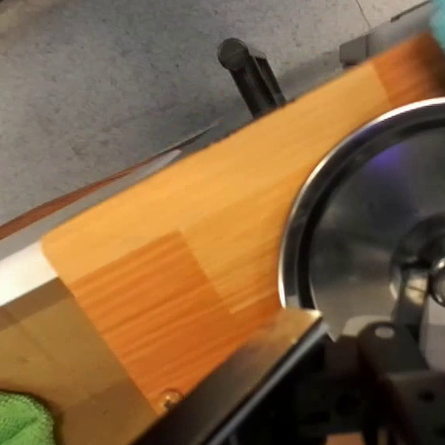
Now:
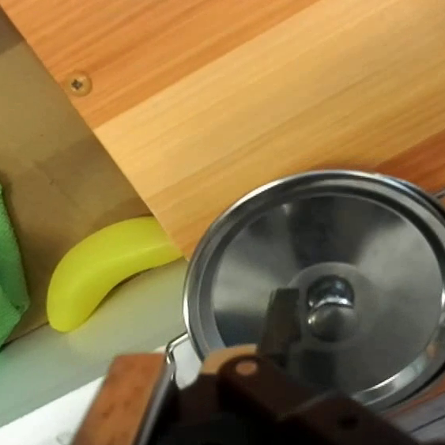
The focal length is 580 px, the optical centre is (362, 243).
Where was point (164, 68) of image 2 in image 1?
hidden
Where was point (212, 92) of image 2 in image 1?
hidden
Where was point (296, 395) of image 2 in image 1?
on the gripper
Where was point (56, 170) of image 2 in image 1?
[112, 401]
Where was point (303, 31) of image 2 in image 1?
hidden
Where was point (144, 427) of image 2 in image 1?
on the gripper
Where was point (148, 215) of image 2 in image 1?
hidden
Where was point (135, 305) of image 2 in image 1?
out of view
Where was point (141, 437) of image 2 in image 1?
on the gripper
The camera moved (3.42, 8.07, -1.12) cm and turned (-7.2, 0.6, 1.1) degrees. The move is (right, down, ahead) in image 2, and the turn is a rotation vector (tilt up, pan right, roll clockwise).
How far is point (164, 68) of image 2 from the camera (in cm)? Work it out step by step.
Same point in image 1: hidden, so can't triangulate
Estimated depth ≈ 19.5 cm
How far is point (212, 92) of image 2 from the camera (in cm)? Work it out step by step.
Same point in image 1: hidden, so can't triangulate
Estimated depth ≈ 19.9 cm
